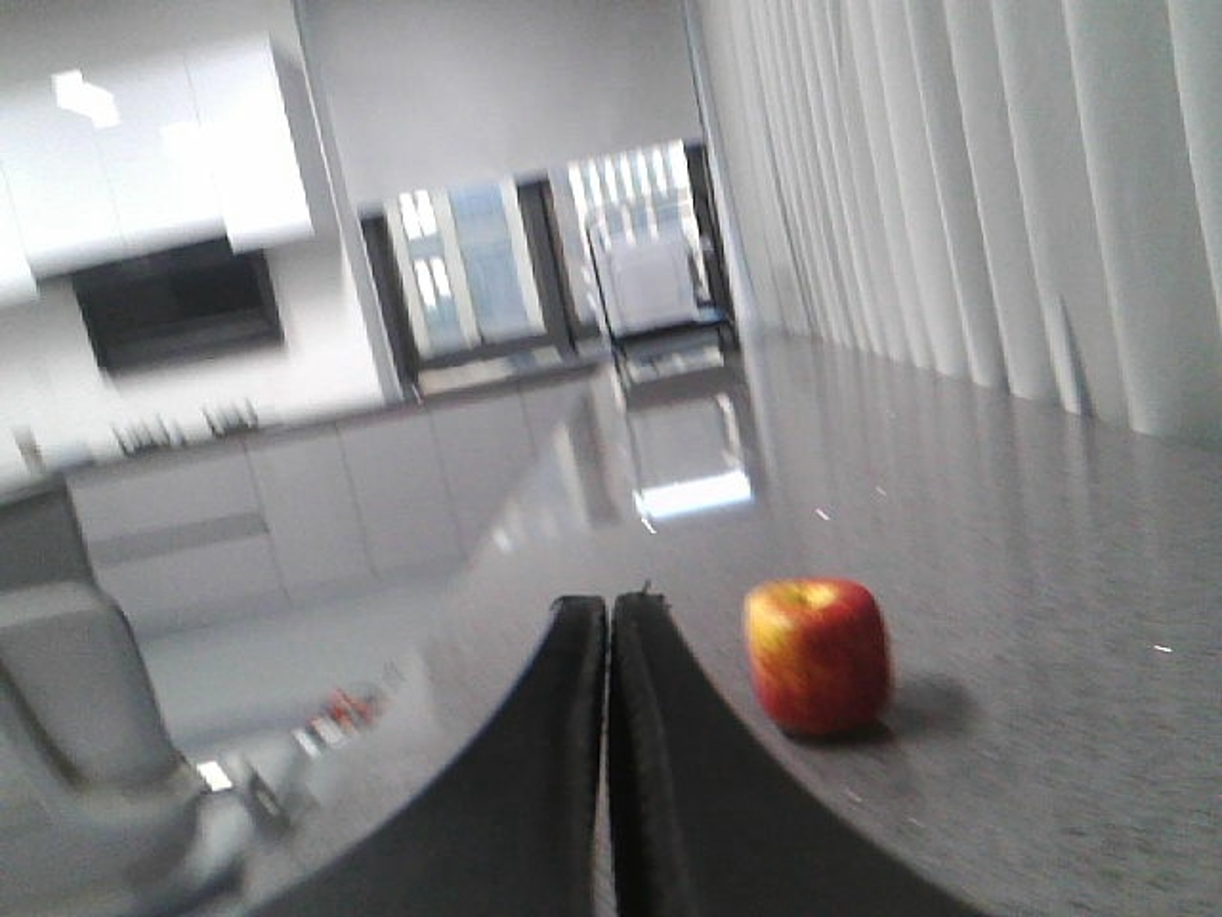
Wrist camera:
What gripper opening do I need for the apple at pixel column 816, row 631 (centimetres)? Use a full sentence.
In reality, the apple at pixel column 816, row 631 is 6.4 cm wide.
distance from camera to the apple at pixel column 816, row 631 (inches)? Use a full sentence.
Looking through the camera, the apple at pixel column 816, row 631 is about 17.2 in away.
